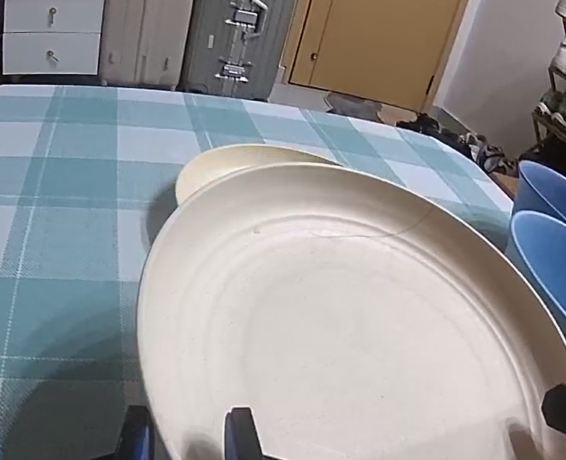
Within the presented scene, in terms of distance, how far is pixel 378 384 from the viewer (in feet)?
0.58

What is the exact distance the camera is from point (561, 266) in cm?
39.0

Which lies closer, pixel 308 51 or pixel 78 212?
pixel 78 212

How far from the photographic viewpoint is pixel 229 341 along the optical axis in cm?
16.8

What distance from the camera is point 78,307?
10.63 inches

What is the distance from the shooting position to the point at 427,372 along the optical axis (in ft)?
0.62

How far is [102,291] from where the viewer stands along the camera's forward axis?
0.29 meters

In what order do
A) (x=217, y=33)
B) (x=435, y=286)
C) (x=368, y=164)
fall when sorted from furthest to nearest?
(x=217, y=33)
(x=368, y=164)
(x=435, y=286)

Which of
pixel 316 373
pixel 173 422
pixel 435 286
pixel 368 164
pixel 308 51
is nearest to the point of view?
pixel 173 422

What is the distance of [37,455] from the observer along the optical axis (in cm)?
18.2

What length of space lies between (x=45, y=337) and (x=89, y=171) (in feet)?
0.66

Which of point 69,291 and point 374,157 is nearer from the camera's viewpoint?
point 69,291

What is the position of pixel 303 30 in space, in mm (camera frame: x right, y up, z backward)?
(150, 1098, -2415)

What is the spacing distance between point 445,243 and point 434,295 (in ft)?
0.11

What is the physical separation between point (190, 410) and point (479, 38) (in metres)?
3.15

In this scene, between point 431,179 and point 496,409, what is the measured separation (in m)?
0.49

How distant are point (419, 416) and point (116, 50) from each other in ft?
6.19

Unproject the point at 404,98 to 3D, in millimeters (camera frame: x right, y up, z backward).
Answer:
(789, 831, -2817)

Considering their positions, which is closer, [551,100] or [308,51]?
[551,100]

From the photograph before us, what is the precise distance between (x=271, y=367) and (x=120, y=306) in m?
0.15

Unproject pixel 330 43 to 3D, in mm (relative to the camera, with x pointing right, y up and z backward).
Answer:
(299, 1053, -2495)

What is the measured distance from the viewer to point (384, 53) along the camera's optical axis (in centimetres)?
259.8

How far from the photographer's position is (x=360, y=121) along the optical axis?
73.9cm
